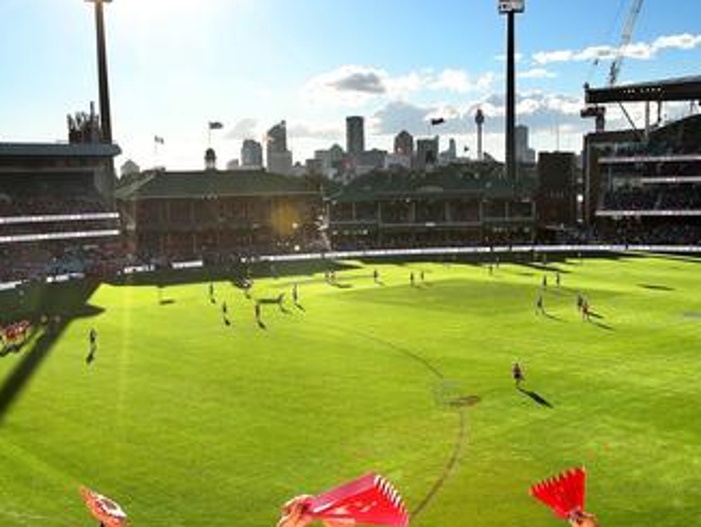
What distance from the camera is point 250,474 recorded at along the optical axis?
24.9m

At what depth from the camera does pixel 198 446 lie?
2773 centimetres

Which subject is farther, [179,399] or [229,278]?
[229,278]

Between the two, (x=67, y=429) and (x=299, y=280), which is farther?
(x=299, y=280)

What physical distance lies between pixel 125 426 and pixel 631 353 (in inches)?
825

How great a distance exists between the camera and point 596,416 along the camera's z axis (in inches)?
1117

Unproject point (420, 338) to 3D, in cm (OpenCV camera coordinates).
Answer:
(350, 375, 4384)

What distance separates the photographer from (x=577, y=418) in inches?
1112

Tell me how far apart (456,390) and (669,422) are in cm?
840

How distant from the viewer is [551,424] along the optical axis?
2772cm

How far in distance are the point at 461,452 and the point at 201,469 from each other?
7411mm

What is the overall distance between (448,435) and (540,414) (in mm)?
3711

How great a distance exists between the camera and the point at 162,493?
2380cm

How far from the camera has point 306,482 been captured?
2411 centimetres

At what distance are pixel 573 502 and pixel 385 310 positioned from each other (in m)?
49.8

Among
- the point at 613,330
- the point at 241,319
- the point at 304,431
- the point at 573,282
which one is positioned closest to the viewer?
the point at 304,431

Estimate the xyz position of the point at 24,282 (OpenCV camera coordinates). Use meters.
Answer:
(-25.35, 1.68, 73.55)

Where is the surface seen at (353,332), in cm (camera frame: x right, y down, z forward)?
(24, 365, 4682)

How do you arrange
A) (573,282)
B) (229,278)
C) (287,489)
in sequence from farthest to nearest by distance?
(229,278) > (573,282) > (287,489)

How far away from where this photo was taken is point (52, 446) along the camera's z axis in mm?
28608

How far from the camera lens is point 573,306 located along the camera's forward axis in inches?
2034

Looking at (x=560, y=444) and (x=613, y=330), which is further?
(x=613, y=330)

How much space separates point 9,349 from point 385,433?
24.5 metres
